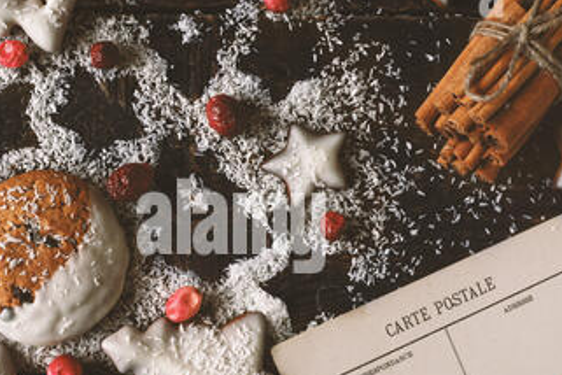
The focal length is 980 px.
1. how far is it the glazed round cookie at (x=44, y=256) to the beige postcard at (x=466, y=370)
A) 7 inches B) 14 inches C) 2 inches D) 4 inches
A
2. Find the distance between the glazed round cookie at (x=44, y=256) and the camera.
A) 25 inches B) 15 inches C) 62 inches D) 39 inches
B
3. Give the 3D distance separating the cranberry at (x=130, y=181) and point (x=379, y=219).
A) 9 inches B) 4 inches C) 6 inches
B
4. Can you measure point (x=496, y=316) to point (x=70, y=144)?
A) 15 inches B) 8 inches
B
5. 40 inches — is the beige postcard at (x=466, y=370) closer than that to the camera?
A) No B) Yes
B
